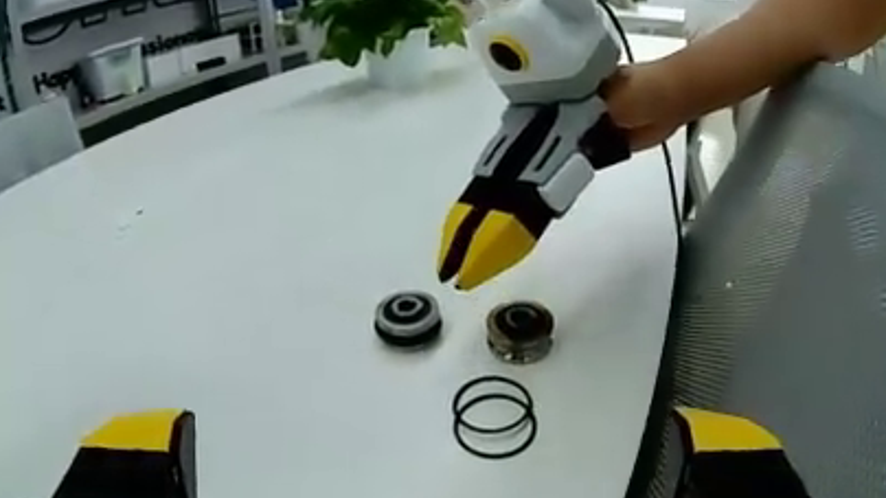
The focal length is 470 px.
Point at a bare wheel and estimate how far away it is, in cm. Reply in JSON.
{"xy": [518, 332], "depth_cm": 26.9}
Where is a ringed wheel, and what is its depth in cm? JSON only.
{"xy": [406, 317], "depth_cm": 28.9}
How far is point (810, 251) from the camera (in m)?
0.209
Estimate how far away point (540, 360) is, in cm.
27.1
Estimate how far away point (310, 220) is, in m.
0.467
